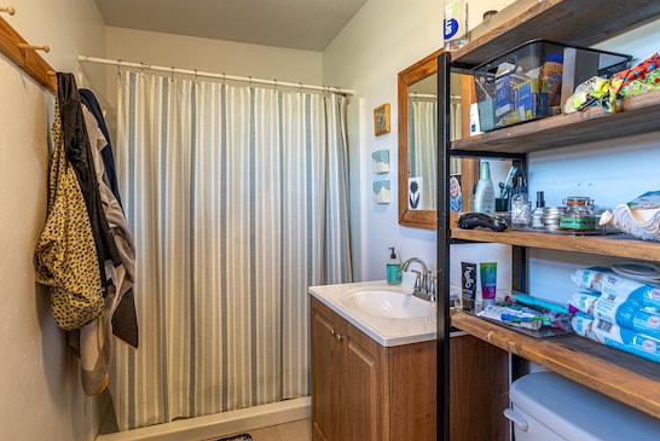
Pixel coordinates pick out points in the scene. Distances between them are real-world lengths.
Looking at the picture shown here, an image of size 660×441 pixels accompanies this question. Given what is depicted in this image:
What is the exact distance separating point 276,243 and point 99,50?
158 centimetres

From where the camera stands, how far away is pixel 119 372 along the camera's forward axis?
76.9 inches

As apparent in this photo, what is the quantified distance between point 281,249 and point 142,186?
846 millimetres

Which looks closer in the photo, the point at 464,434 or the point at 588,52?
the point at 588,52

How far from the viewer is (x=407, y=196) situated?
1.85 m

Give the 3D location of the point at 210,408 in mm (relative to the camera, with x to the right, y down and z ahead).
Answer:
(-708, 1120, 2147)

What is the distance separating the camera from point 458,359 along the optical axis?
3.87ft

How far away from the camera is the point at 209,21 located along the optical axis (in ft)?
7.65

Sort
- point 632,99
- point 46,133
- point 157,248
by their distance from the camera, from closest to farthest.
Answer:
point 632,99
point 46,133
point 157,248

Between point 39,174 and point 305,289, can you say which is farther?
point 305,289

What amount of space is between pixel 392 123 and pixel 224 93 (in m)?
0.98

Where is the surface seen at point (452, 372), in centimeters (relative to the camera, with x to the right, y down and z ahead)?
(39, 49, 117)

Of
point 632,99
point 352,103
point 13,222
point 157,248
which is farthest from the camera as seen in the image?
point 352,103

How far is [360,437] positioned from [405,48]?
172cm

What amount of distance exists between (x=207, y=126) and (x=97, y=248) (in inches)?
39.7

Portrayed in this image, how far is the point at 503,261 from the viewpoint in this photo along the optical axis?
133cm

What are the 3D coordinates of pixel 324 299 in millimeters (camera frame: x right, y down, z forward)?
(-25, 335, 1555)

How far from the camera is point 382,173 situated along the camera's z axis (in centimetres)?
211

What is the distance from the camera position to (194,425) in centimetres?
202

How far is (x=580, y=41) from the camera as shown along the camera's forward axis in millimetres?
970

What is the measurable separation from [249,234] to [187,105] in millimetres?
810

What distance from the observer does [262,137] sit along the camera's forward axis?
7.21 feet

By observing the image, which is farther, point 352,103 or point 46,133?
point 352,103
